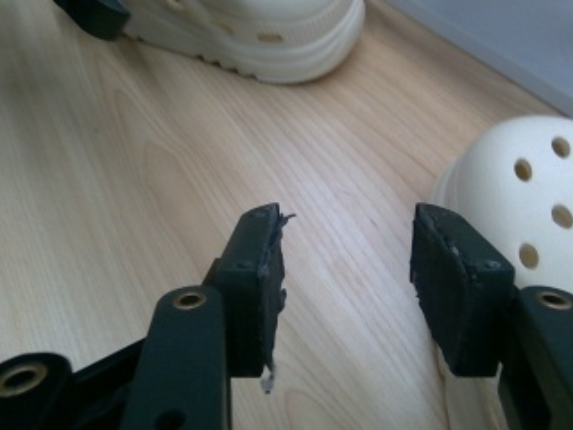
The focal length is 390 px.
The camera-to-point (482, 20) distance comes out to 0.267m.
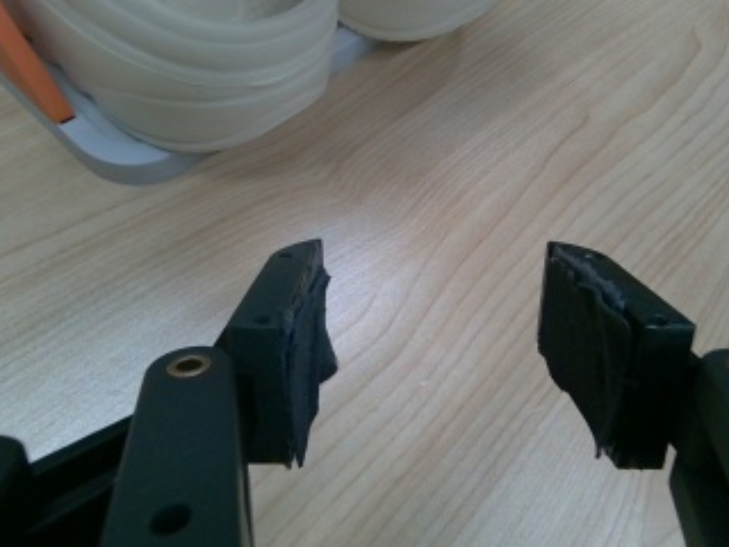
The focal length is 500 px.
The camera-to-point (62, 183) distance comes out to 0.174m.
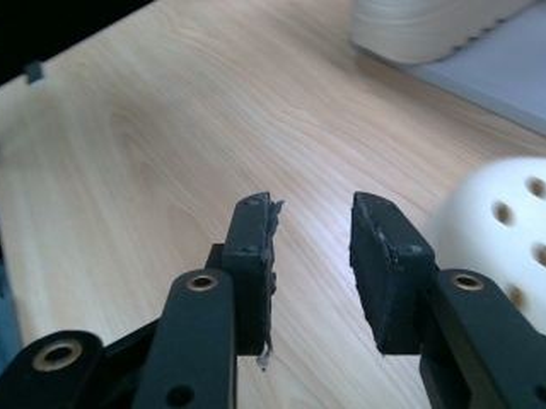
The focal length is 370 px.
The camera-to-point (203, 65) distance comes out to 0.373m.
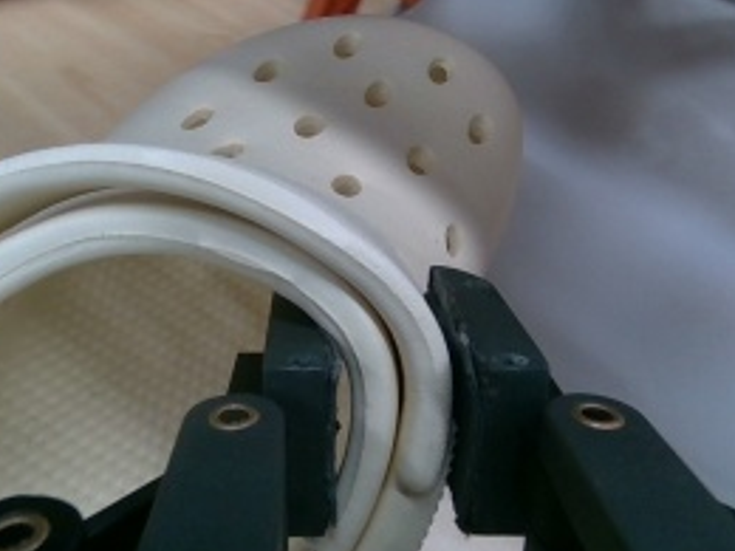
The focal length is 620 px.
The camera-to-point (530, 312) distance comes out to 0.218m.
